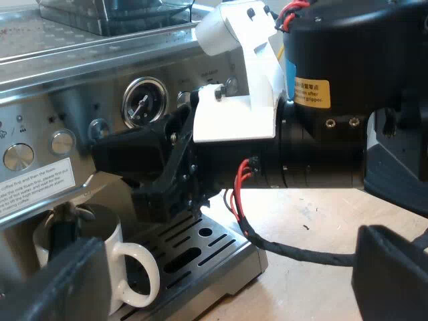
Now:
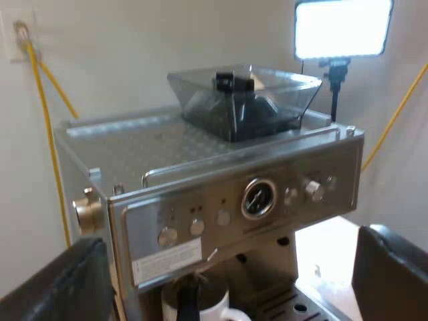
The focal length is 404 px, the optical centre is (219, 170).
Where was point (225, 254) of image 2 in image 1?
[108, 178]
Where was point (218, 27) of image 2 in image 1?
out of view
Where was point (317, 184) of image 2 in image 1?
[218, 85]
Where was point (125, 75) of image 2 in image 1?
out of view
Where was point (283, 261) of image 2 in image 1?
hidden
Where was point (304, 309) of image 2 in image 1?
[209, 232]
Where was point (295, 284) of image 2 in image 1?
[201, 209]
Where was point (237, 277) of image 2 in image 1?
[133, 208]
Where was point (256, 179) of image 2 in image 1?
[139, 79]
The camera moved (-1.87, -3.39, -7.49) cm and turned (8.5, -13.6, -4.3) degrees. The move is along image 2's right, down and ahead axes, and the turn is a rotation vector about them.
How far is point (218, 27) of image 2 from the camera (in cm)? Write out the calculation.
Same point in image 1: out of view, so can't triangulate
Depth by eye ≈ 103.2 cm
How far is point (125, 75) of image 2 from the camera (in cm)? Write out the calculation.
Same point in image 1: out of view, so can't triangulate
Depth by eye ≈ 95.4 cm
